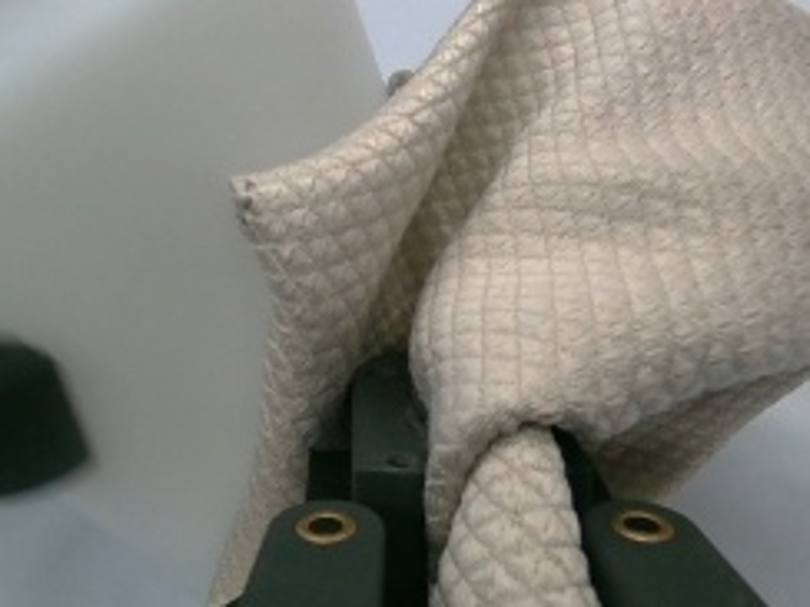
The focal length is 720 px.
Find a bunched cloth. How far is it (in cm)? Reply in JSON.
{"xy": [605, 276], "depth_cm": 8.7}
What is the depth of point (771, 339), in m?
0.084
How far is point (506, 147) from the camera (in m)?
0.099
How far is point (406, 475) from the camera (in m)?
0.084
